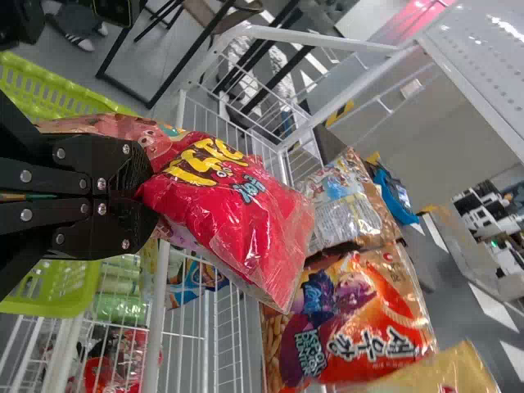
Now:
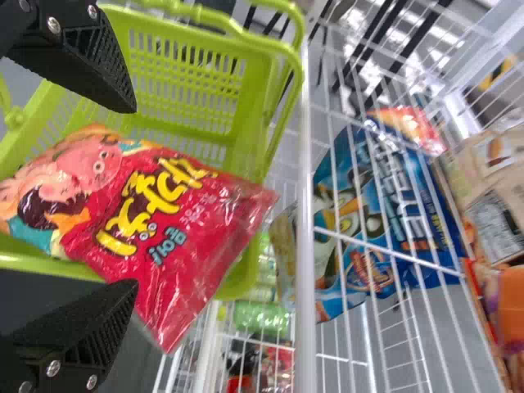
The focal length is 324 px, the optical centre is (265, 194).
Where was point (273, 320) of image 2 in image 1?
[132, 309]
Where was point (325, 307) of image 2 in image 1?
[176, 297]
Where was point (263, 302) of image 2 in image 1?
[125, 293]
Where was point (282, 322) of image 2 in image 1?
[140, 310]
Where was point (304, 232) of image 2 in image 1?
[162, 253]
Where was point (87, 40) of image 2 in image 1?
moved
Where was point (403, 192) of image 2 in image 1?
hidden
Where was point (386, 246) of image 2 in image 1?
hidden
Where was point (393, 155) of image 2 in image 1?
hidden
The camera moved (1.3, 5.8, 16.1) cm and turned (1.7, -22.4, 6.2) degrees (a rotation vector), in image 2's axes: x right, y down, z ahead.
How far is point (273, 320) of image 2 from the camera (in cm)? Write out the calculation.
Match in image 1: (132, 309)
Lens distortion: small
With the camera's turn undone = (132, 309) rotated by (-1.7, 22.4, -6.2) degrees = (277, 318)
Parallax in x = 277 − 273 = 4 px, too small to triangulate
Depth by eye ≈ 71.5 cm
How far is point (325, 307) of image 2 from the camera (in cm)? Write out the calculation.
Match in image 1: (176, 297)
Lens distortion: small
With the camera's turn undone = (176, 297) rotated by (-1.7, 22.4, -6.2) degrees = (317, 307)
Parallax in x = 317 − 325 = -8 px, too small to triangulate
Depth by eye ≈ 45.8 cm
